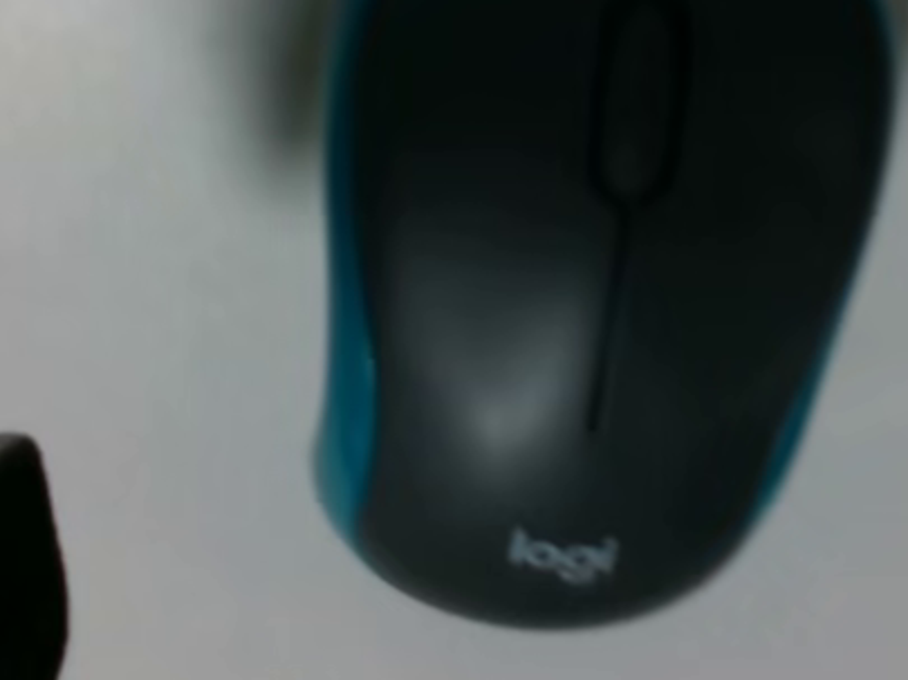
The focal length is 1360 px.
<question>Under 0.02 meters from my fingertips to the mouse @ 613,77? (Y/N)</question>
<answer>N</answer>
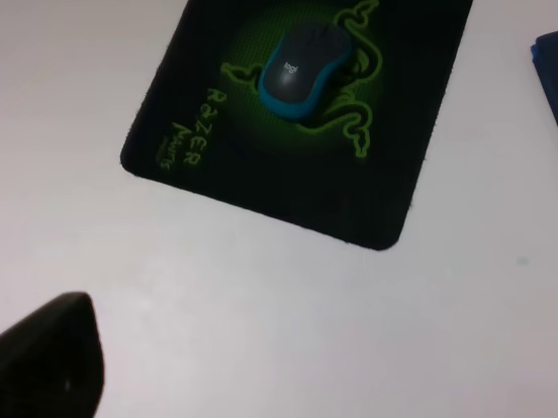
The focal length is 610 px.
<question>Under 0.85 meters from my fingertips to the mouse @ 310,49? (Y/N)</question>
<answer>Y</answer>
